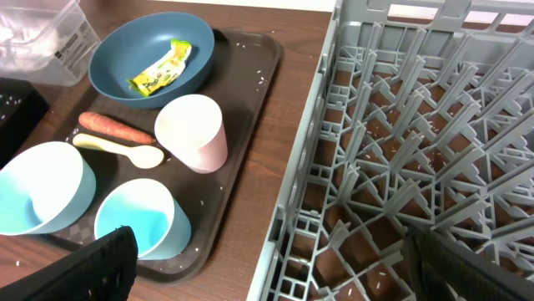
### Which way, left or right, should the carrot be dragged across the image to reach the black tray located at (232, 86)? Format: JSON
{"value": "right"}

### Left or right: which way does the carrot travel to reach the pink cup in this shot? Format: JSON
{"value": "right"}

